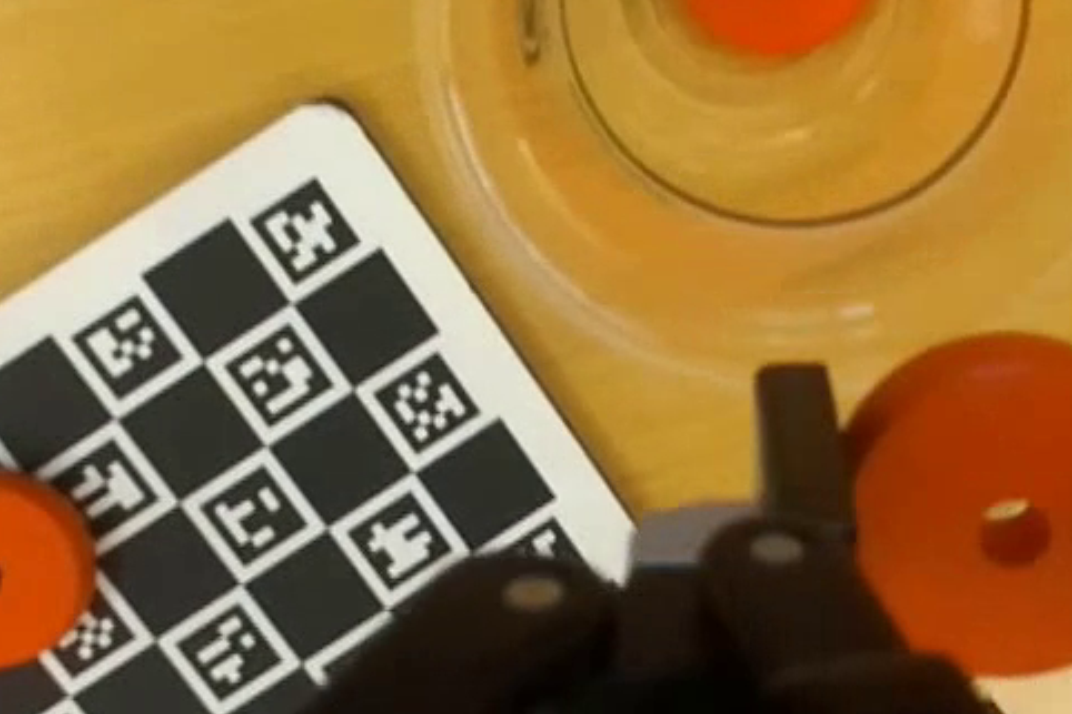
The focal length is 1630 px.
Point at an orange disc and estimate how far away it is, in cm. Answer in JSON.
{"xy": [1019, 450], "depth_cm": 16.2}
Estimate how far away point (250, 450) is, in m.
0.31
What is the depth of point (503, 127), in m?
0.31
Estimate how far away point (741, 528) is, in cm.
12.9
